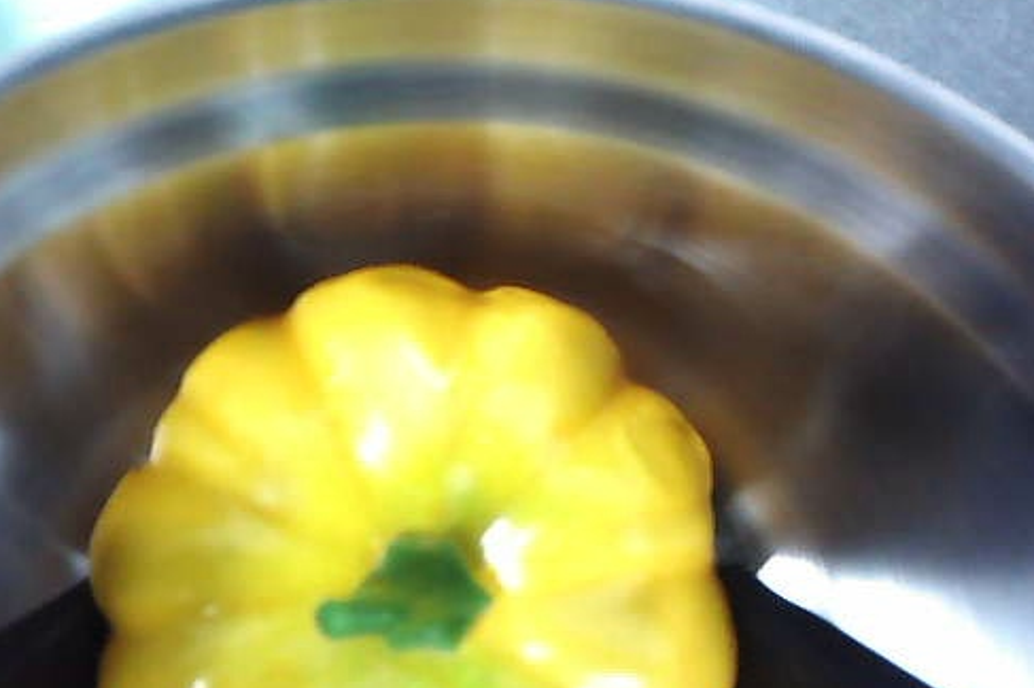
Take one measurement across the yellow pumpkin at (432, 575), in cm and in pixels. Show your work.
Physical span ≈ 6.6 cm
Endpoints: (94, 575), (714, 575)
Apparent span = 714 - 94 = 620 px
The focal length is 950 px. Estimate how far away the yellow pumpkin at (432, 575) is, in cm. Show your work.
Depth = focal length × physical span / apparent span = 950 × 6.6 / 620 = 10.1 cm
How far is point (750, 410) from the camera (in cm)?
12.5
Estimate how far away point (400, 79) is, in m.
0.092
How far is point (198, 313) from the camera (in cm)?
11.4
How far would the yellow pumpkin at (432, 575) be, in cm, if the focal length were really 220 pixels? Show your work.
Depth = focal length × physical span / apparent span = 220 × 6.6 / 620 = 2.3 cm
